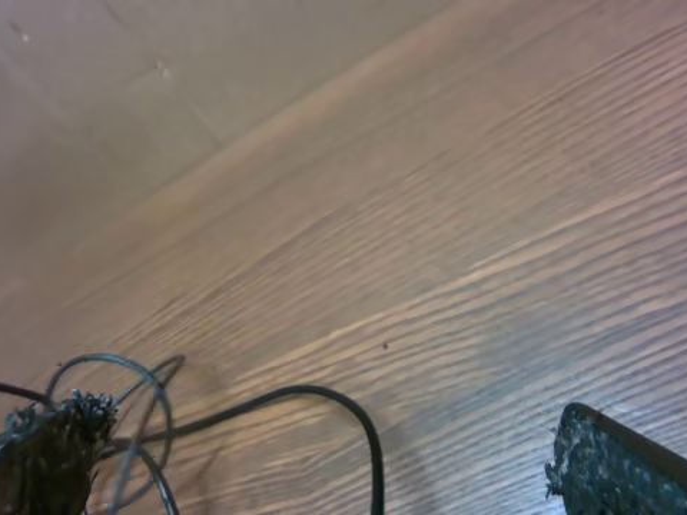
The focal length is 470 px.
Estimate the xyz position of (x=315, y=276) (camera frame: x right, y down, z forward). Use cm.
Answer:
(-2.1, 1.4, 34.1)

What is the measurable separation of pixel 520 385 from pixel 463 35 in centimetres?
38.1

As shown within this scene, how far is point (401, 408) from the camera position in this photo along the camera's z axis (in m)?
0.241

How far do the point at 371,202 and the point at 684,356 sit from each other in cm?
22.5

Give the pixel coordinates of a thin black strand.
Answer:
(365,421)

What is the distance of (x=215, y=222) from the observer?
476 mm

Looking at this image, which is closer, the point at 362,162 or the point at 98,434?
the point at 98,434

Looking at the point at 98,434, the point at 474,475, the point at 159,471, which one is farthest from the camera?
the point at 159,471

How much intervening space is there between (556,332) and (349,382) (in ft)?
0.370

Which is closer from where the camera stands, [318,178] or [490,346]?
[490,346]

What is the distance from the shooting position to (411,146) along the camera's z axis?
38.7cm

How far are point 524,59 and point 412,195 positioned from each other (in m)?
0.159

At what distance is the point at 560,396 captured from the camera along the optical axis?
20.7 centimetres

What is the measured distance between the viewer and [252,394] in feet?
0.981

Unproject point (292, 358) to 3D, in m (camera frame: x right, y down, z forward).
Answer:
(-0.033, 0.065, 0.300)

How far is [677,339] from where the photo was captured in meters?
0.199

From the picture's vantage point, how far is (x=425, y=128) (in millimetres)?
394

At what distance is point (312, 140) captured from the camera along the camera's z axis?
482mm
